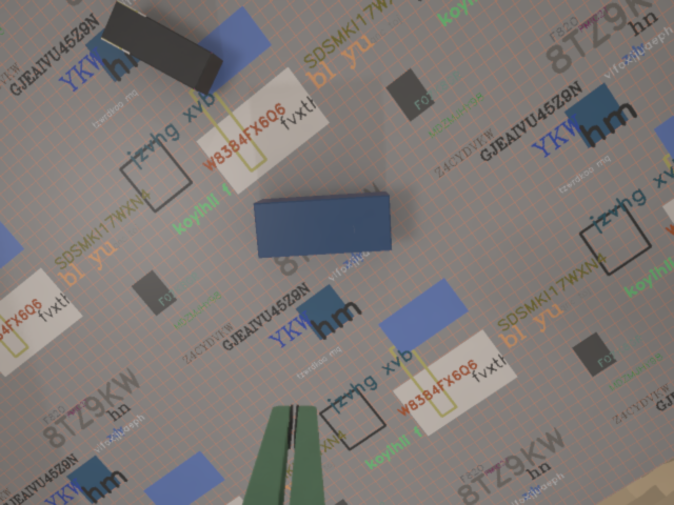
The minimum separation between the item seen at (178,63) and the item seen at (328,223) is 0.071 m.
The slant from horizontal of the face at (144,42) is 0°.
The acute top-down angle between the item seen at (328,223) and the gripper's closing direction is 4°.
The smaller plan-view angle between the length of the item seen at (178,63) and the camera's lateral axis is 28°.
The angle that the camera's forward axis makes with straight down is 11°.
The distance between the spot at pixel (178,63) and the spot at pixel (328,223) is 0.122 m.
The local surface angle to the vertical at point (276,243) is 90°.
